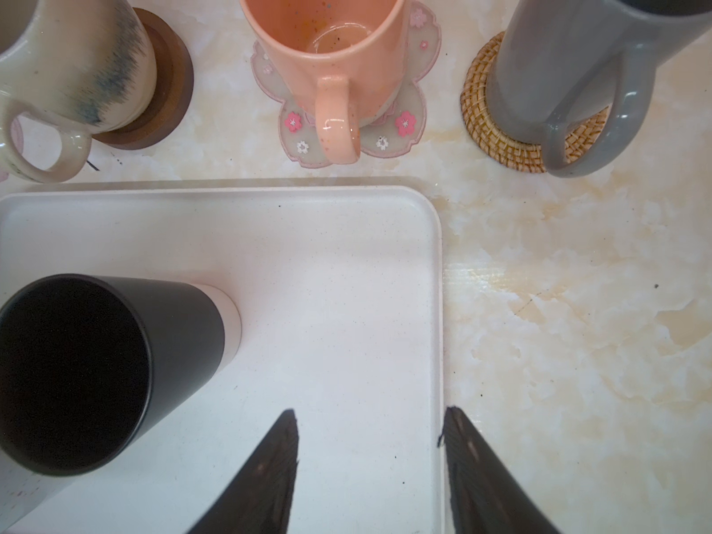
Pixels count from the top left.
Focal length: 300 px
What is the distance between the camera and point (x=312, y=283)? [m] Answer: 0.237m or so.
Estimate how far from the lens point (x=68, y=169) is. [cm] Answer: Maybe 21.5cm.
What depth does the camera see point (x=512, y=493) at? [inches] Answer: Somewhere near 2.4in.
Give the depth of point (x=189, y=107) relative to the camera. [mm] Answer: About 254mm from the camera.
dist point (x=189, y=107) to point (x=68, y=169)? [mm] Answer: Estimated: 95mm.
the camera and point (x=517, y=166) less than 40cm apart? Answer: yes
